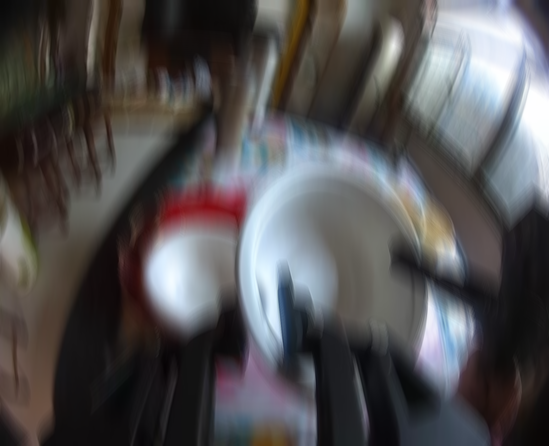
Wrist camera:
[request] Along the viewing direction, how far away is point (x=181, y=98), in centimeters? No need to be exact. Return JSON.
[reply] {"answer_cm": 176}
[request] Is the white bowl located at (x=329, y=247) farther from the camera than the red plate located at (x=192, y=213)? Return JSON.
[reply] {"answer": false}
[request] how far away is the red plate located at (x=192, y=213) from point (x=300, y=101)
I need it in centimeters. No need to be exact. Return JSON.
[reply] {"answer_cm": 236}
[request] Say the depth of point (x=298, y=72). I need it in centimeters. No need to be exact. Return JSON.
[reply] {"answer_cm": 185}
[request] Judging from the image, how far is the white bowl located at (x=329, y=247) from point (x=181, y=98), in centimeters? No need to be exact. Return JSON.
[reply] {"answer_cm": 225}
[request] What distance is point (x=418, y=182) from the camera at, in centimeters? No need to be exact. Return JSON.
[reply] {"answer_cm": 68}
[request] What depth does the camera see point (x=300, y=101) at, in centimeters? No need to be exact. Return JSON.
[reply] {"answer_cm": 210}
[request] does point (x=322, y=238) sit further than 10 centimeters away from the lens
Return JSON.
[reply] {"answer": true}
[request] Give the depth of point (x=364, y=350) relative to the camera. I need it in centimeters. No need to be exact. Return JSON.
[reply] {"answer_cm": 6}
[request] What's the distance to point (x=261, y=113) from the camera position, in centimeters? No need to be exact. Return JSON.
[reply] {"answer_cm": 57}
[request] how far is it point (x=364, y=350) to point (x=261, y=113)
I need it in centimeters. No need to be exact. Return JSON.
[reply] {"answer_cm": 64}
